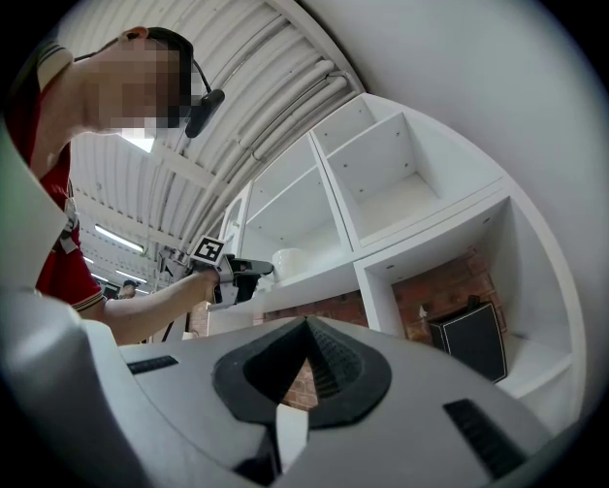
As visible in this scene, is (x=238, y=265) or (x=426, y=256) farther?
(x=238, y=265)

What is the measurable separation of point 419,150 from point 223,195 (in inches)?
68.41

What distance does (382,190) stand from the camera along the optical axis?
501mm

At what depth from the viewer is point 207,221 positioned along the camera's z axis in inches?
70.11

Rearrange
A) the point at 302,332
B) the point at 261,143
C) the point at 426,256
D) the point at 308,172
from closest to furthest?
the point at 302,332, the point at 426,256, the point at 308,172, the point at 261,143

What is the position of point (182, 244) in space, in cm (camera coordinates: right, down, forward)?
(-210.3, 1.8, 211.2)

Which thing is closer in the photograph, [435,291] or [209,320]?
[435,291]

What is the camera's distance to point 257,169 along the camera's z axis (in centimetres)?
132.6

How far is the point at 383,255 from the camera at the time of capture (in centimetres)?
20.7

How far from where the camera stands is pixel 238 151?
3.691 ft

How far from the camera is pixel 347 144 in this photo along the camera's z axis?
14.08 inches

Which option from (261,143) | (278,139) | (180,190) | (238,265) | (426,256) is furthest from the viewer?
(180,190)

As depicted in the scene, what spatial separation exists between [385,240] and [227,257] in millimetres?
318

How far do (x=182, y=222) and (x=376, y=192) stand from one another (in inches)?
119.81

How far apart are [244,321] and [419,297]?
30.90 inches

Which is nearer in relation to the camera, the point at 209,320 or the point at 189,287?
the point at 189,287

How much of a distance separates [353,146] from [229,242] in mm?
644

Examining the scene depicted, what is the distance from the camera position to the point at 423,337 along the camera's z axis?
1.041 ft

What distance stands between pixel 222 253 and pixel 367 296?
11.50 inches

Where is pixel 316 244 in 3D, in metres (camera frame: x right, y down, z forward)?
(0.052, 0.000, 0.631)

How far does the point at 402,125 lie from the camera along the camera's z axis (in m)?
0.298

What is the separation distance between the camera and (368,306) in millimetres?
196

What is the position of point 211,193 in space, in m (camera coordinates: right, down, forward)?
(-1.037, -0.563, 1.435)
